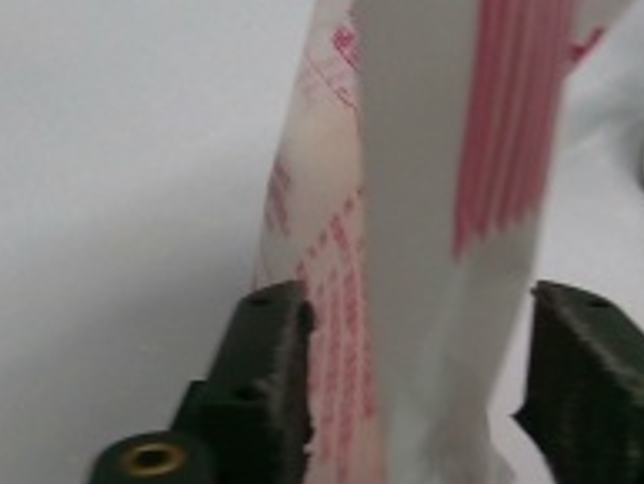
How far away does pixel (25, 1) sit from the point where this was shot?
319 mm
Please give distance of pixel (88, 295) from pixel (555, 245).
172 mm
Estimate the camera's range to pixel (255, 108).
301 mm
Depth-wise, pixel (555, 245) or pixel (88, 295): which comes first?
pixel (88, 295)
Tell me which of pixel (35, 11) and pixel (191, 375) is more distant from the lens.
pixel (35, 11)
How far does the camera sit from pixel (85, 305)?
209 mm
